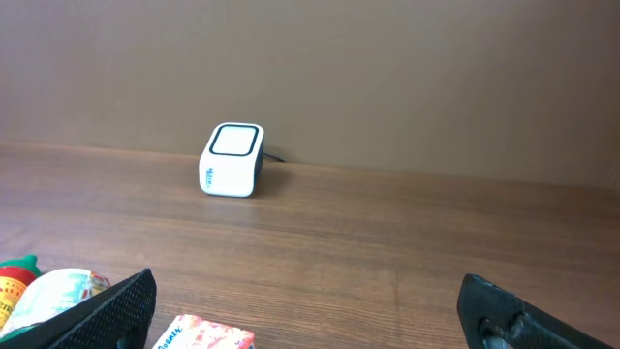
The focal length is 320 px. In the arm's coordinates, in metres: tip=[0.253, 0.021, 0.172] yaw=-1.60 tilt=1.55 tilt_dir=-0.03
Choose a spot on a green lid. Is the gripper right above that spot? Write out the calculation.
Green lid: at (26, 263)
Going straight down, the gripper lands: below the image
Error right in the image ~ -0.272 m
Error up in the image ~ 0.168 m
Image right, in the arm's axes = (cos(yaw), sin(yaw)) = (cos(-1.60), sin(-1.60)) = (-0.029, -1.000)
Image up, in the arm's axes = (-sin(yaw), cos(yaw)) = (1.000, -0.029)
Move = error right * image right + error up * image up = -0.272 * (-0.029, -1.000) + 0.168 * (1.000, -0.029) = (0.176, 0.267) m
New position = tip + move = (0.253, 0.021) + (0.176, 0.267) = (0.429, 0.288) m
Length of the move = sqrt(0.176**2 + 0.267**2) = 0.320 m
Lined up (within 0.02 m)? 0.320 >= 0.02, so no
